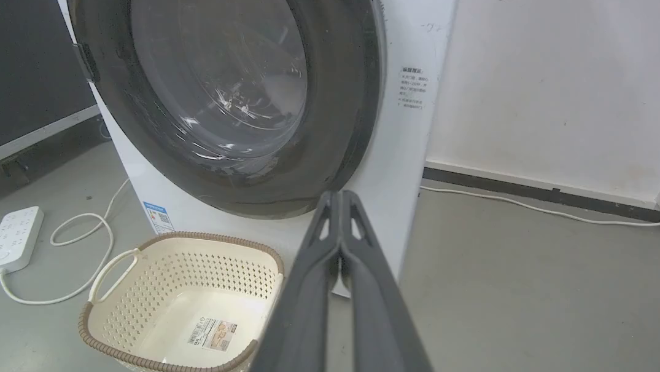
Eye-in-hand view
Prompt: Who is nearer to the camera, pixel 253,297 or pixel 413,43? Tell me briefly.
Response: Pixel 413,43 is closest.

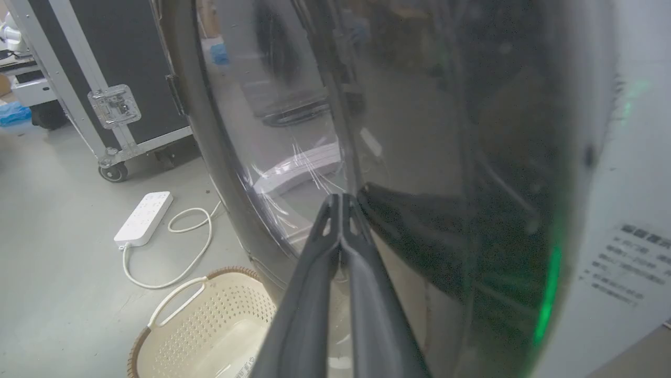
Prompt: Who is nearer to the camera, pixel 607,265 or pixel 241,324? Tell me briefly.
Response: Pixel 607,265 is closest.

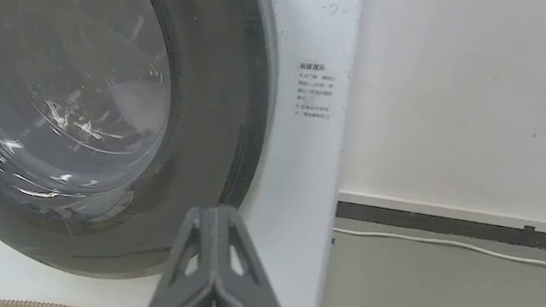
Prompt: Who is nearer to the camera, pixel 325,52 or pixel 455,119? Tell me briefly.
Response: Pixel 325,52 is closest.

